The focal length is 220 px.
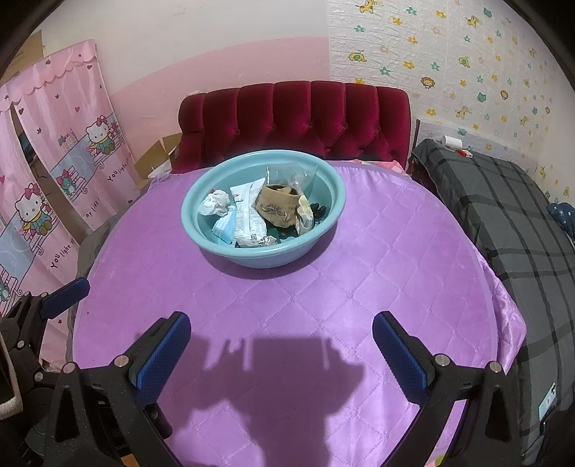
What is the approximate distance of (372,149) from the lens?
3.266 feet

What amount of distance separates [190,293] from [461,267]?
0.487 m

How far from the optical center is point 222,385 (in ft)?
0.828

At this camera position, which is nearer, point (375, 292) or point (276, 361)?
point (276, 361)

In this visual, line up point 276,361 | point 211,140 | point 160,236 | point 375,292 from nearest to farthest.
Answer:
point 276,361
point 375,292
point 160,236
point 211,140

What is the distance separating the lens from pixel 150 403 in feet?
0.205

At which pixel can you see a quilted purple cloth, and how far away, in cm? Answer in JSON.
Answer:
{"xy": [395, 269], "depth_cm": 32.9}

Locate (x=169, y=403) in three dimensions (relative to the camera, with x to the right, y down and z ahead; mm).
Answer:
(-166, 225, 231)

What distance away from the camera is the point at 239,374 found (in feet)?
0.860

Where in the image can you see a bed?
(503, 216)

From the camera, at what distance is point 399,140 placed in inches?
37.10

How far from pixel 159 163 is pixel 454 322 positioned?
61.78 inches

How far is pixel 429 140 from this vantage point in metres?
1.001

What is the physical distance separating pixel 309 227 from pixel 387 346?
0.257 meters

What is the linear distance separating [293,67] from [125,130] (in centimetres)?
121.0

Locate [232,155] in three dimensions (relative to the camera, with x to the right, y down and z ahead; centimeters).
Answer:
(-27.1, -50.0, 107.7)

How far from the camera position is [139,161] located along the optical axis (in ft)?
3.336

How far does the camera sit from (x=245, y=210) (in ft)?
1.201

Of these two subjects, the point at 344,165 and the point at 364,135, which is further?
the point at 364,135
